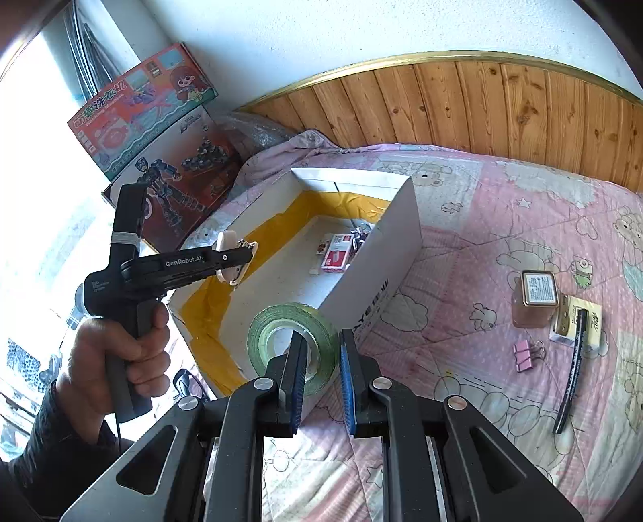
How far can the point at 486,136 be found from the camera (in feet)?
1.24

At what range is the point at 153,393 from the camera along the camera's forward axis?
16.7 cm

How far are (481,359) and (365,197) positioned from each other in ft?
0.85

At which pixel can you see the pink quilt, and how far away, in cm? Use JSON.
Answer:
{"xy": [482, 224], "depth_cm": 31.6}

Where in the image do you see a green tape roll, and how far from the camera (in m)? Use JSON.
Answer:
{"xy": [325, 338], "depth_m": 0.108}

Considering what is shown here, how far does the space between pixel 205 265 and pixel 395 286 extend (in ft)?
0.75

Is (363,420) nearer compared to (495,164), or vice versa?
(363,420)

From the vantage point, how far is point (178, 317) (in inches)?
12.14

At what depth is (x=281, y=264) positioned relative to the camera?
1.449 ft

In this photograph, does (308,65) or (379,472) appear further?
(308,65)

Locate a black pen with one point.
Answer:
(572, 373)

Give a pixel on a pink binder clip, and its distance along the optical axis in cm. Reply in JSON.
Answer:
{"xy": [525, 355], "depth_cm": 19.1}

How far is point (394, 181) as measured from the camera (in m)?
0.28

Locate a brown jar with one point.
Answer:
(537, 295)

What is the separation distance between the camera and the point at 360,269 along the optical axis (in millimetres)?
229

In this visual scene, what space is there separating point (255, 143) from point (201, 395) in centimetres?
71.8

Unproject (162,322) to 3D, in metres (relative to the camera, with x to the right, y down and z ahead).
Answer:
(-0.145, 0.046, 0.190)

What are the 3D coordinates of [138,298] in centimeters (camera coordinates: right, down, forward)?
(-14.9, 2.2, 16.1)

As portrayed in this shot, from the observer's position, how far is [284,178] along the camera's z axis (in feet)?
1.30

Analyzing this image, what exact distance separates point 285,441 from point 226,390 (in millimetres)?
112

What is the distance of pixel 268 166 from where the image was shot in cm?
68.3

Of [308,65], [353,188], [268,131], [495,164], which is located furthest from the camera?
[268,131]
